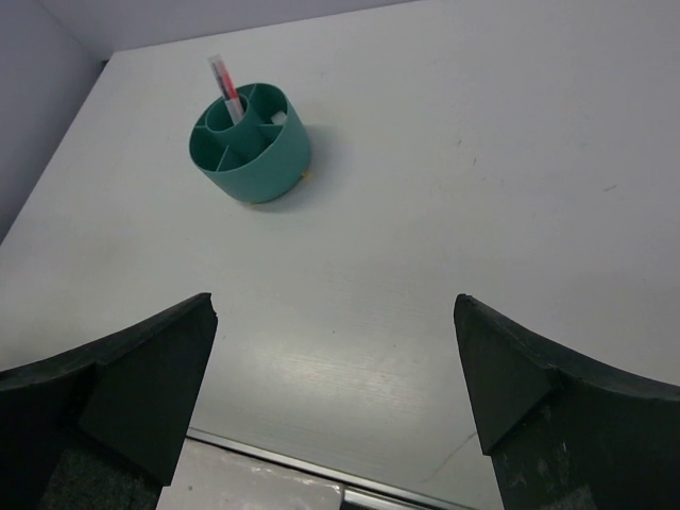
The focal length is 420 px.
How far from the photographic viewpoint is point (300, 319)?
49.6 centimetres

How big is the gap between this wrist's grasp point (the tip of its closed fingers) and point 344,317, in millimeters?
335

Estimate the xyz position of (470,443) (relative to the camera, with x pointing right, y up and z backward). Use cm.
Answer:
(11.2, -17.8, -38.4)

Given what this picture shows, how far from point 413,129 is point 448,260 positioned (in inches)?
8.00

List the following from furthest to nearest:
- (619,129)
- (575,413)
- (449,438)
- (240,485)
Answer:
(619,129) → (240,485) → (449,438) → (575,413)

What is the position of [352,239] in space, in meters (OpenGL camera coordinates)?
(0.004, 0.015, -0.521)

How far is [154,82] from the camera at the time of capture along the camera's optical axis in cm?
83.1

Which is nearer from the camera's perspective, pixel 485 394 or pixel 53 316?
pixel 485 394

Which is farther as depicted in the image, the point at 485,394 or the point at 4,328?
the point at 4,328

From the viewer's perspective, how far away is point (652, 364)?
0.36 m

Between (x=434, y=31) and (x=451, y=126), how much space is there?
0.20 meters

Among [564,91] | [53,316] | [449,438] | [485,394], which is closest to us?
[485,394]

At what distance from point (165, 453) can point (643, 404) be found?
0.11 m

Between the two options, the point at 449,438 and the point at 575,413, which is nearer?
the point at 575,413

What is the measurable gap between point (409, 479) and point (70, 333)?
52.6 cm

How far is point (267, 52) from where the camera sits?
29.59 inches

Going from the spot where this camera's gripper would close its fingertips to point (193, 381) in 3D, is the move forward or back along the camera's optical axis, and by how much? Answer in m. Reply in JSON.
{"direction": "back", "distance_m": 0.019}

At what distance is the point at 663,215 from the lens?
41.4cm

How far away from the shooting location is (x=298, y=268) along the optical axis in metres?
0.53

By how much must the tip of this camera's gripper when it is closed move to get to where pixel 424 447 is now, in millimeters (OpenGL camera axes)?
(77, -168, -246)

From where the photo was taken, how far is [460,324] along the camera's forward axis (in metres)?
0.14

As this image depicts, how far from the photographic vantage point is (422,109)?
1.886 ft

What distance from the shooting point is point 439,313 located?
0.45 metres

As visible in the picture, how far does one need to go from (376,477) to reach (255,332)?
21.5 cm

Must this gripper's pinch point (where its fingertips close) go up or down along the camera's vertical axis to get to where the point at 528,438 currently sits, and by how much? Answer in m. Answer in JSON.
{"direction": "down", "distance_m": 0.020}

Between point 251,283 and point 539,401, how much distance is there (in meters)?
0.49

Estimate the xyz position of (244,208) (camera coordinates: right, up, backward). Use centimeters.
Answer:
(-15.1, 6.2, -60.2)
